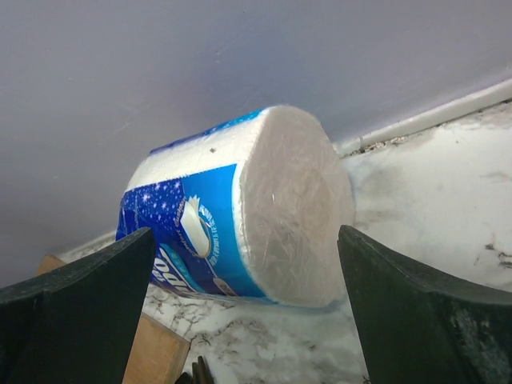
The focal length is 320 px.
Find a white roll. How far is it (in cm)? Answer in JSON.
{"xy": [244, 200], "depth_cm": 12.7}
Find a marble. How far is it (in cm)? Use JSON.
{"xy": [433, 190], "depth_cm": 18.2}
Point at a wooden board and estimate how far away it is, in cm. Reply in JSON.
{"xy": [158, 351], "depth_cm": 25.8}
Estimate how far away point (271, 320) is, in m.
0.22
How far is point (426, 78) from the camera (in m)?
0.19
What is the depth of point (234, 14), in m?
0.17
